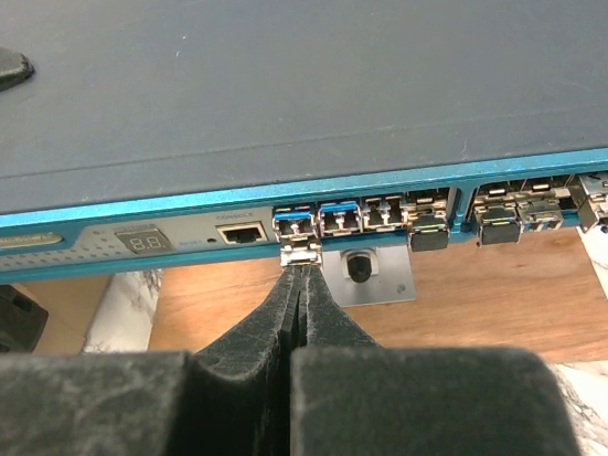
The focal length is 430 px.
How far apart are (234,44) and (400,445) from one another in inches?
6.65

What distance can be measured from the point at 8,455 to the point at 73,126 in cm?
15.2

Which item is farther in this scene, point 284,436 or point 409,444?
point 284,436

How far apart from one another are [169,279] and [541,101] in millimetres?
427

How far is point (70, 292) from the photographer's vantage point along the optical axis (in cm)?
43.8

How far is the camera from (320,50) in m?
0.161

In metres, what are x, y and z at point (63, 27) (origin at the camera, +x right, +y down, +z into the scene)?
(-0.109, -0.091, 0.196)

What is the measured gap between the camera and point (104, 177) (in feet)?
0.470

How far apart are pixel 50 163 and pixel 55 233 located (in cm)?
2.5

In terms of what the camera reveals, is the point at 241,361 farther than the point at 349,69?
No

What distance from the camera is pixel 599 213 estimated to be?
120 millimetres

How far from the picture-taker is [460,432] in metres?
0.030

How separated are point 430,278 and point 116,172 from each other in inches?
13.53

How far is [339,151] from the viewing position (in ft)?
0.440

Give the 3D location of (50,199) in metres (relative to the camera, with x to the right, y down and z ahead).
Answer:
(-0.082, -0.009, 0.141)

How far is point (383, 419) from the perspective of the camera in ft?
0.102

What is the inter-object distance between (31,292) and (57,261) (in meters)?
0.264

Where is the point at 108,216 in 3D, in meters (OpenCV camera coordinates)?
(-0.060, -0.003, 0.136)

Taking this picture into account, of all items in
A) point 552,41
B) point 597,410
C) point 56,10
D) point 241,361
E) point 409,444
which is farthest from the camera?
point 597,410

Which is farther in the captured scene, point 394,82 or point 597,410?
point 597,410

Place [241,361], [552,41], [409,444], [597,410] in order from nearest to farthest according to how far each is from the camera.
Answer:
[409,444] → [241,361] → [552,41] → [597,410]

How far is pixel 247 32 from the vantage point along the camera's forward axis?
0.568 ft

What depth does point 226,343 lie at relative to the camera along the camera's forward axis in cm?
8.4
